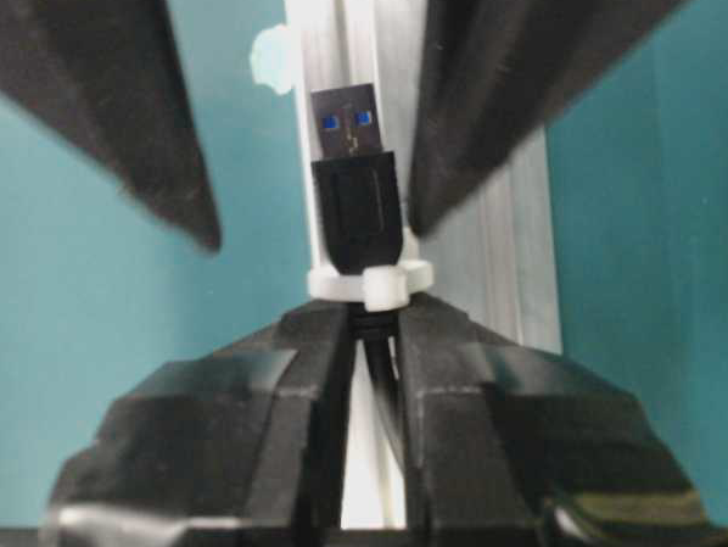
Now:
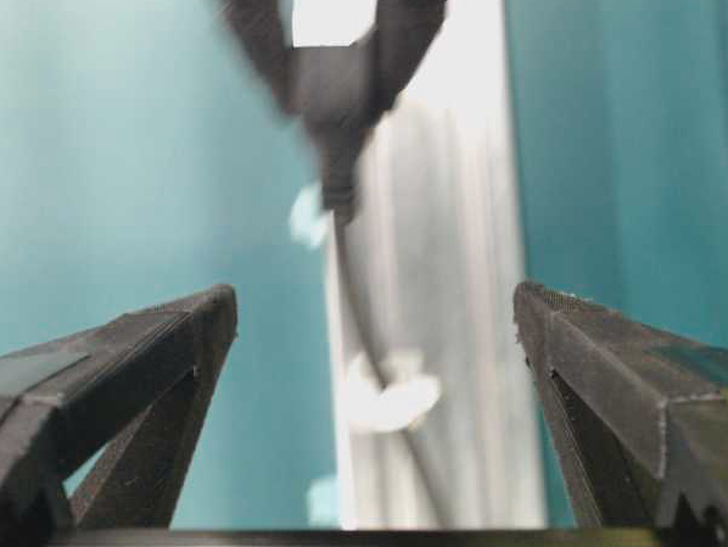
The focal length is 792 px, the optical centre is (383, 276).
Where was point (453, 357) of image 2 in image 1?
[464, 227]
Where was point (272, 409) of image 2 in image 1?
[242, 291]
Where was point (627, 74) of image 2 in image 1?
out of view
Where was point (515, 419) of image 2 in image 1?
[538, 303]
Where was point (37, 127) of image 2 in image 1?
out of view
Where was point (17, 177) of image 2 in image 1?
out of view
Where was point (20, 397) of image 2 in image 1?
on the gripper
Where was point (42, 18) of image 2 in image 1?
out of view
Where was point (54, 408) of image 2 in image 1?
on the gripper
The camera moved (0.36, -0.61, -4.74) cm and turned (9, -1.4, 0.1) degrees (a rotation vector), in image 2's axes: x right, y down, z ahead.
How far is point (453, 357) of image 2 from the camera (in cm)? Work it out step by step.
In image 1: (464, 227)
Lens distortion: small
Corrected for the turn = (464, 227) rotated by (-9, 1.4, -0.1) degrees = (484, 352)
Parallax in x = 484 - 453 = 31 px
Pixels from centre = 484 - 383 = 101 px
Depth = (focal length × move right - pixels from centre × move ahead) / parallax = (792 × 0.36 - 101 × (-4.74)) / 31 = (285.12 - (-478.74)) / 31 = 763.86 / 31 = 24.6 cm
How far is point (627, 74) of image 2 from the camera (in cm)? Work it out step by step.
In image 1: out of view, so can't triangulate
Estimated depth ≈ 28.1 cm
